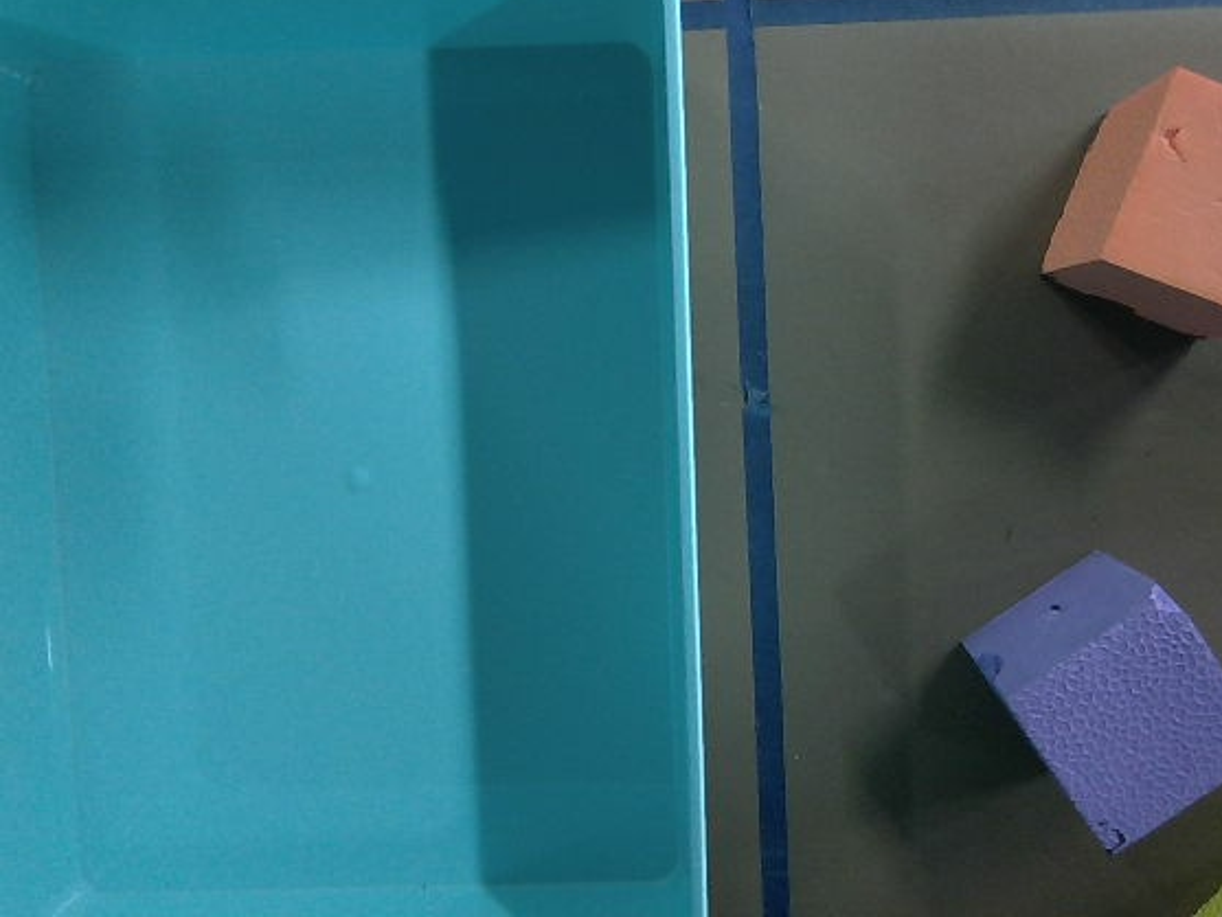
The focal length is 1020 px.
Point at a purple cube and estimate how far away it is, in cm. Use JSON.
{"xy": [1104, 670], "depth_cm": 30.8}
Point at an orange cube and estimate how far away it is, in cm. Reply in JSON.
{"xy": [1207, 205], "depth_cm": 30.1}
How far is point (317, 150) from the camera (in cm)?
35.5
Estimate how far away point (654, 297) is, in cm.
35.9
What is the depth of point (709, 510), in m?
0.364
